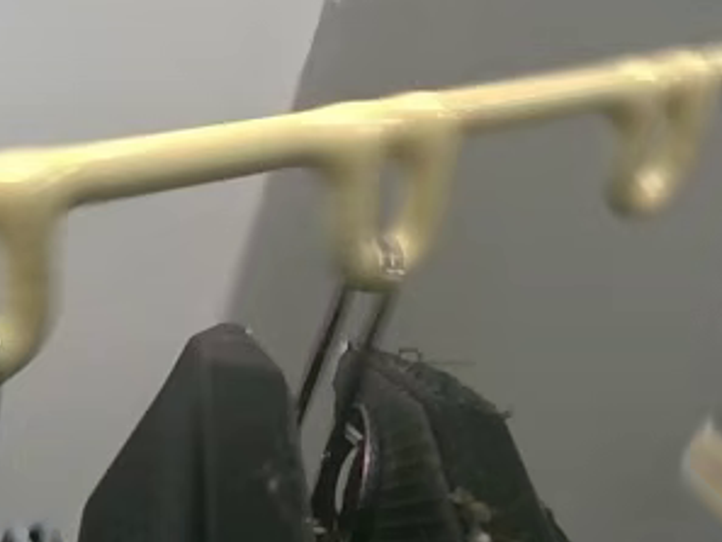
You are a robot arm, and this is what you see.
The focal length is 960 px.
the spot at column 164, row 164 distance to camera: 10 cm
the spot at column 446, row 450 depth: 8 cm
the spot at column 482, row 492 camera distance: 7 cm
